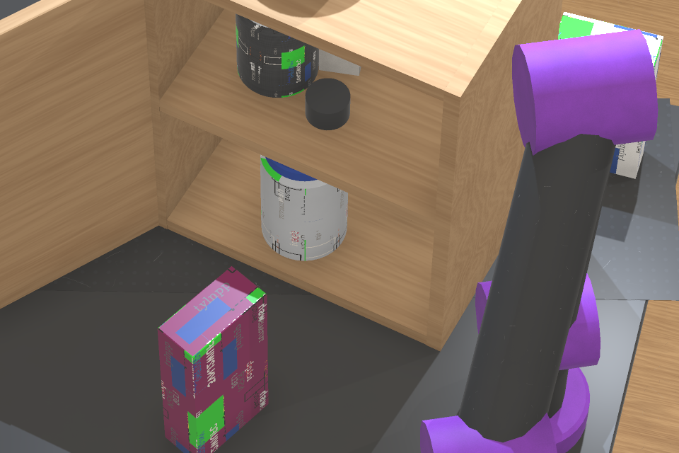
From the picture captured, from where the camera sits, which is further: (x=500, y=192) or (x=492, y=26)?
(x=500, y=192)

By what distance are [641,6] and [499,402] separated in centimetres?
190.1

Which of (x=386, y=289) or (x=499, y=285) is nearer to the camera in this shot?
(x=499, y=285)

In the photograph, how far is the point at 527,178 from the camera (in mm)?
2182

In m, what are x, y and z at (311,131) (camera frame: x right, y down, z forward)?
(-0.025, -0.085, 2.584)

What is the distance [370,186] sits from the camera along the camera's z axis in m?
2.550

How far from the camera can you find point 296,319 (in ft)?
8.894

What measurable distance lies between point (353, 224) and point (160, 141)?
0.718 ft

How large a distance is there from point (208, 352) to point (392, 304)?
27.5 centimetres

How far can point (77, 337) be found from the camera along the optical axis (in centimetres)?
269.6

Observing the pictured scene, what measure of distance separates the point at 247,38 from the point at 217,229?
268 millimetres

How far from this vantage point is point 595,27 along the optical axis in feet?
8.806

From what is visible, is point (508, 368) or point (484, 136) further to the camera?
point (484, 136)

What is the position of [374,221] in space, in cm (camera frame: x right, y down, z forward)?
(3.3, -0.4, 275.7)

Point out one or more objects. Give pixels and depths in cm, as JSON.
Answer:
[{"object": "box", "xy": [214, 363], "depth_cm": 251.0}]

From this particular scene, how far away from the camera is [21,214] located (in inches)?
102.95

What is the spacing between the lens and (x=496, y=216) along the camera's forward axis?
8.790 feet

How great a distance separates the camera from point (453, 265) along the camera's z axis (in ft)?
8.526
